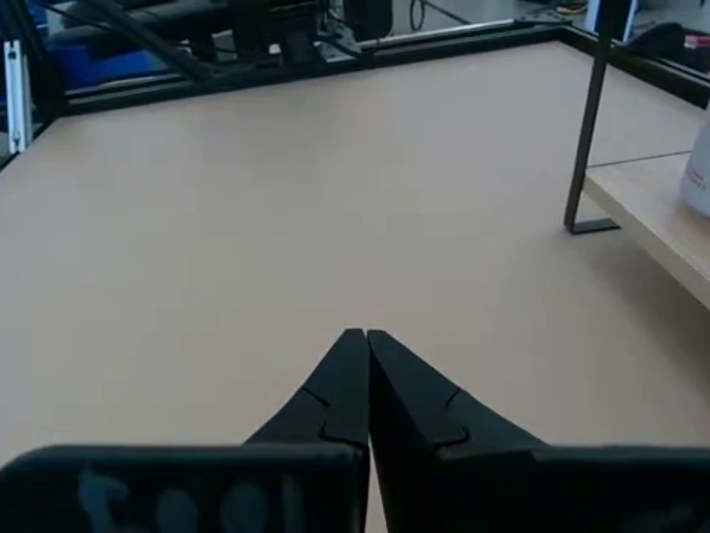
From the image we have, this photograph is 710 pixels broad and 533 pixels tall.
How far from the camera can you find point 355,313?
0.277 metres

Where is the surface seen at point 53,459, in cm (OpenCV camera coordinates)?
(-2.1, 1.4, 3.2)

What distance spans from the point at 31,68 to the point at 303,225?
553 millimetres

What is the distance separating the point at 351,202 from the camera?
14.94 inches

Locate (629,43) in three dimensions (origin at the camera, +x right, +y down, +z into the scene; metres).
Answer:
(0.324, -0.264, 0.589)

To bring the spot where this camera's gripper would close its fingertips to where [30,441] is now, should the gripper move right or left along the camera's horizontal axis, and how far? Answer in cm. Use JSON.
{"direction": "left", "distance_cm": 16.0}

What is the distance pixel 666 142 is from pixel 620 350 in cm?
25.6

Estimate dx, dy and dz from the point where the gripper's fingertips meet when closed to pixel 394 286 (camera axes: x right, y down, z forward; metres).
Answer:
(0.020, -0.007, 0.185)

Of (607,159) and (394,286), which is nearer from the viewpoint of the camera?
(394,286)

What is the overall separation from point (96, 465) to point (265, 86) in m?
0.700

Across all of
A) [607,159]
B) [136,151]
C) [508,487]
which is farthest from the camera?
[136,151]

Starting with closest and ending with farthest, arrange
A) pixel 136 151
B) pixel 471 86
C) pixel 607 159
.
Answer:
pixel 607 159
pixel 136 151
pixel 471 86

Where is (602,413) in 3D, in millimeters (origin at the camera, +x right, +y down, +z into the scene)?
(106, 64, 213)

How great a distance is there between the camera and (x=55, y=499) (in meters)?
0.033

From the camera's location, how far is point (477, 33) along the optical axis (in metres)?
0.692

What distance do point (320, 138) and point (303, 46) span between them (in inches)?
11.09

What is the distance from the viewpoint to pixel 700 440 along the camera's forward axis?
0.661ft

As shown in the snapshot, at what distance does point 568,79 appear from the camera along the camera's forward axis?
1.837ft

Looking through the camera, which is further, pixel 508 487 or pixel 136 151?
pixel 136 151

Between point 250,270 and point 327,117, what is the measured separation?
0.885ft

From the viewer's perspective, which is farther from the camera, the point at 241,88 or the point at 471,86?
the point at 241,88

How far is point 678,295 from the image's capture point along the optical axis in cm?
27.1

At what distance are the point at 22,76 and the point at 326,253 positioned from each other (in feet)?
1.862

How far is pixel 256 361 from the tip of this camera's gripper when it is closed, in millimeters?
155

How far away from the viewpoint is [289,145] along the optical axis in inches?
18.71

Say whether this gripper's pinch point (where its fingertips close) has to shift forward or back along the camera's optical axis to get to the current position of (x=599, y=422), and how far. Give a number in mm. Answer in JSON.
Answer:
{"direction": "forward", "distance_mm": 100}

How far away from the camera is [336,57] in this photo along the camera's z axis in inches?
26.78
